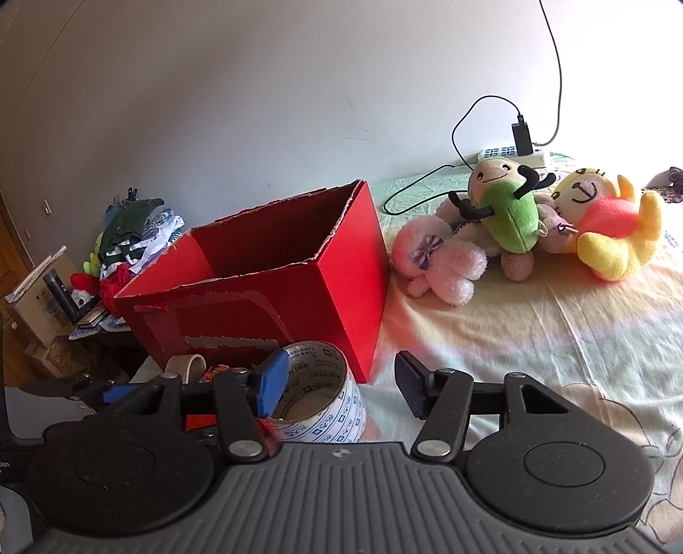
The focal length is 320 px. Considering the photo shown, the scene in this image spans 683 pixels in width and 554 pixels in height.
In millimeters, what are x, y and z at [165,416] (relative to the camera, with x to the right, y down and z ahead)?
(-42, 33, 62)

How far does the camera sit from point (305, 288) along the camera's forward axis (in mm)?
206

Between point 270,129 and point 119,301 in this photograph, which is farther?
point 270,129

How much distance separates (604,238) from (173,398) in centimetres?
32.0

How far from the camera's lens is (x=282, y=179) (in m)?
0.717

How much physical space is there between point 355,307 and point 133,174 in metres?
0.888

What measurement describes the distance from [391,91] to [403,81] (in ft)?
0.108

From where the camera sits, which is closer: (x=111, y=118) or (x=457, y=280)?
(x=457, y=280)

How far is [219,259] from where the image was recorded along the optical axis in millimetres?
430

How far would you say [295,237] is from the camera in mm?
383

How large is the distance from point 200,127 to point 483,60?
2.176 ft

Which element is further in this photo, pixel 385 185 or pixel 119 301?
pixel 385 185

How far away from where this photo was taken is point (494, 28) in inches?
17.37

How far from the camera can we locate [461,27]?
461 millimetres

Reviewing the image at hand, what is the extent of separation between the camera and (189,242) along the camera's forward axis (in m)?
0.409

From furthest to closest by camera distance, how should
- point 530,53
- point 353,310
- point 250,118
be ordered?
point 250,118 > point 530,53 > point 353,310

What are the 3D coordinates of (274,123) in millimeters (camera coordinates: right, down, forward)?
(-150, -345, 650)

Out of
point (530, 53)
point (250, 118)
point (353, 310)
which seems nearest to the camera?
point (353, 310)

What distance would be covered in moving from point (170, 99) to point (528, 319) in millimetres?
878

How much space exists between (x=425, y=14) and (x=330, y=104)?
289 millimetres

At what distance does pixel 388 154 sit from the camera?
2.099ft

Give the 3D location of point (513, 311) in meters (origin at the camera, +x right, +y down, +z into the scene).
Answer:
(0.153, 0.031, 0.255)

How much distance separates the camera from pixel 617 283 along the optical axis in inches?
8.50
